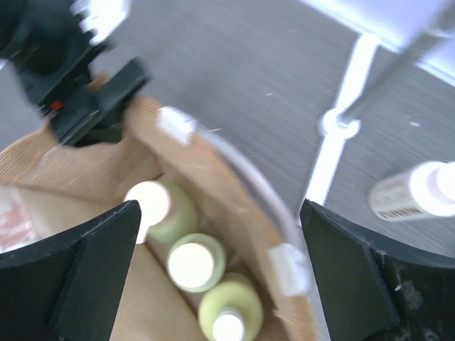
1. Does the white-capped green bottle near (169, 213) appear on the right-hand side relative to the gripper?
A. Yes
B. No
B
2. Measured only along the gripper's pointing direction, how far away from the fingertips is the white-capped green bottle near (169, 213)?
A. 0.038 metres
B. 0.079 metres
B
